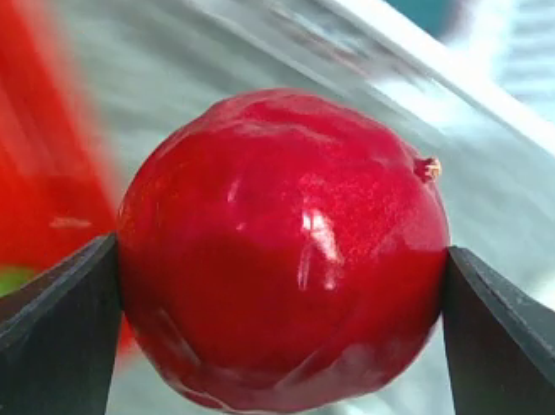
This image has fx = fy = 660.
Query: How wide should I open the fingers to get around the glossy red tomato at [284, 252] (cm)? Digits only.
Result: 6.6
